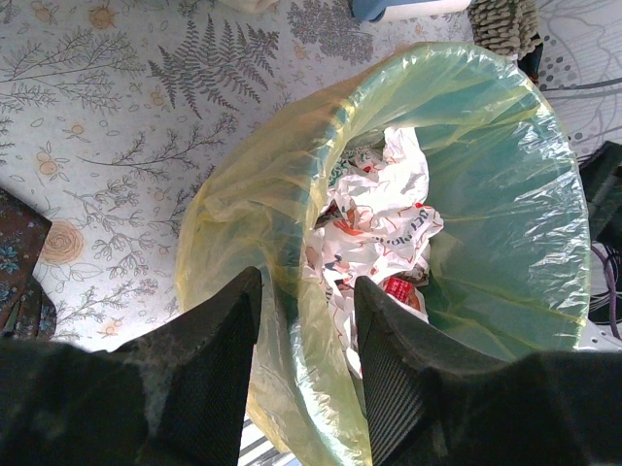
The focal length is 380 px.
**Question:** Turning the camera which way, left or right, would succeed in moving the trash bag at (506, 291) toward the centre of the frame?
**Answer:** right

**Question:** Which half of the photo would a careless crop have to discard to lose the part of the dark floral cloth at (26, 310), right or left?
**Answer:** left

